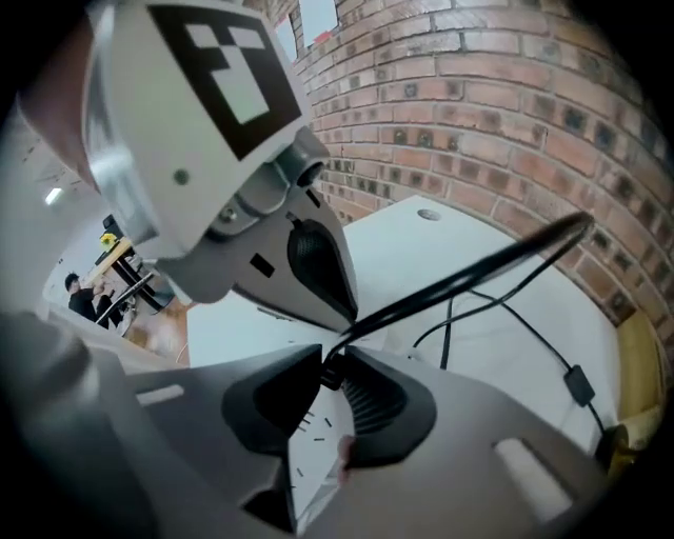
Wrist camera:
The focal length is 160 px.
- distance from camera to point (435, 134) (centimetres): 28
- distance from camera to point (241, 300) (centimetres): 21
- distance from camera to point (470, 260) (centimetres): 22
